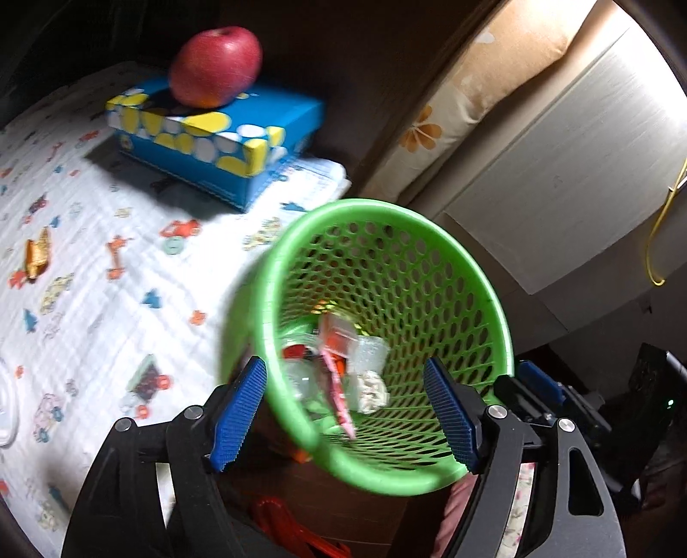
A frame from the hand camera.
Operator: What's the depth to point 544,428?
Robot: Approximately 10.9 centimeters.
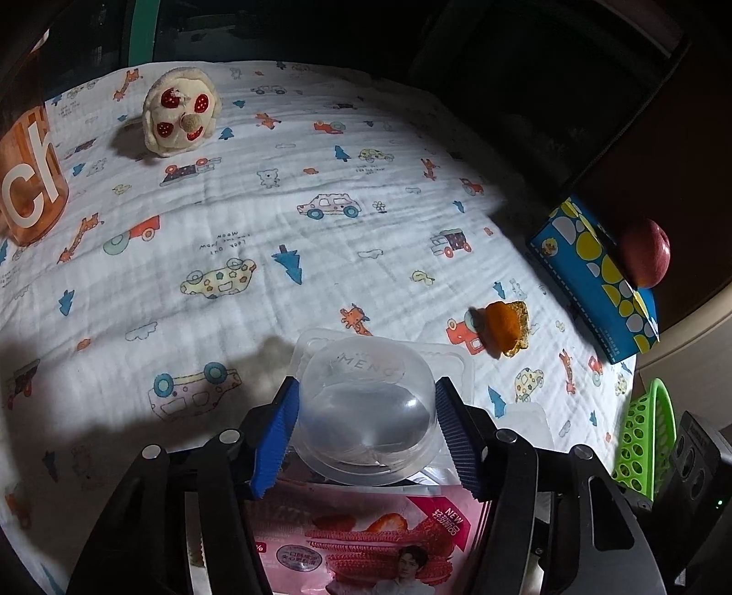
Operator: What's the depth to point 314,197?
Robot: Approximately 22.1 centimeters.
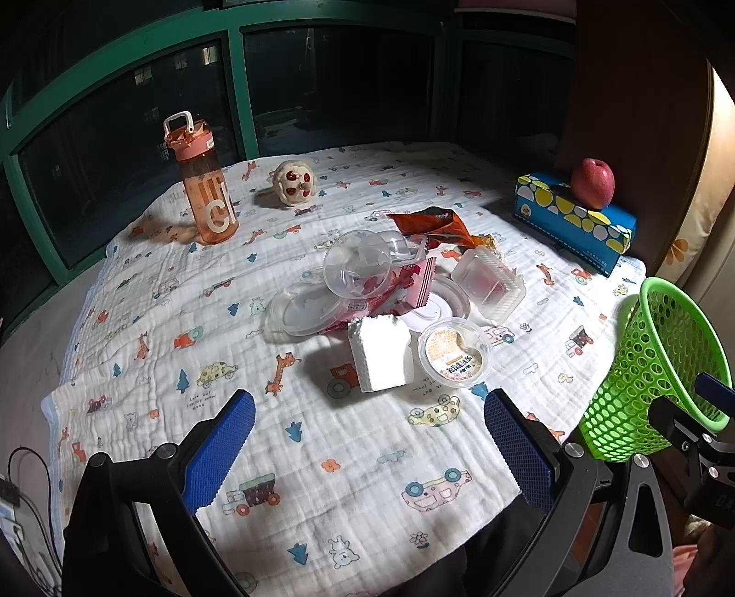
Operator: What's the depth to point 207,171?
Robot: Approximately 35.2 centimeters.
